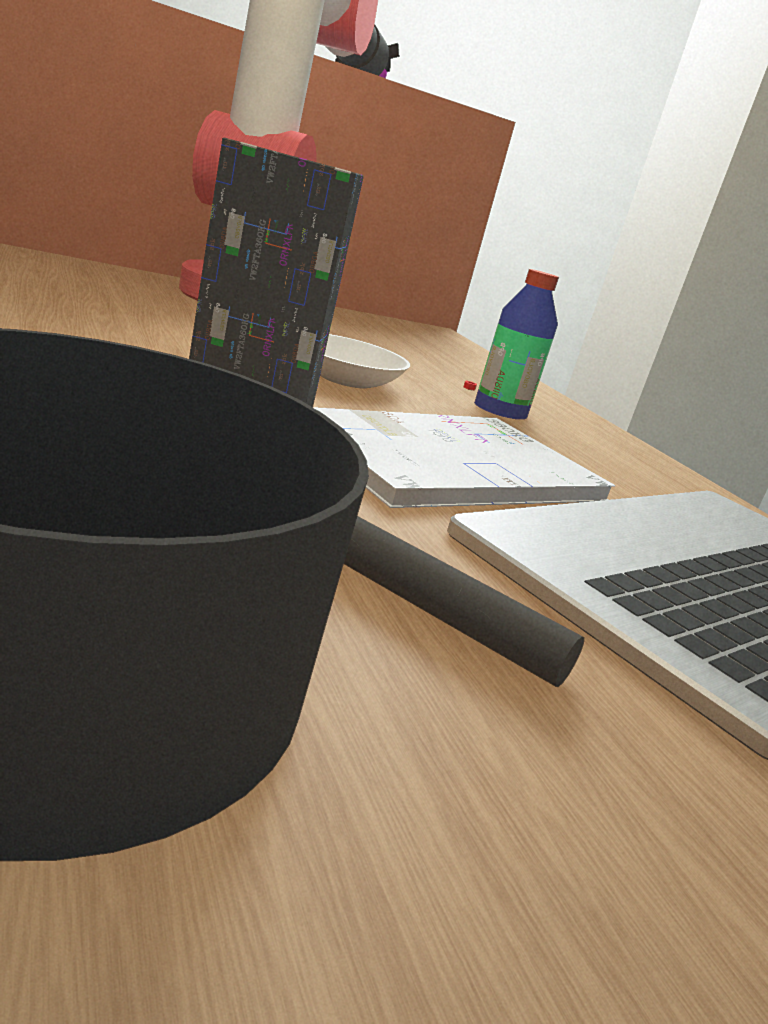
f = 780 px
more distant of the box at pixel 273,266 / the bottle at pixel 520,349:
the bottle
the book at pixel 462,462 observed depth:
0.552 m
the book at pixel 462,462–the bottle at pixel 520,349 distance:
0.235 m
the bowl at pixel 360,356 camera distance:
0.784 m
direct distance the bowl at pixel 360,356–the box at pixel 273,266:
0.241 m
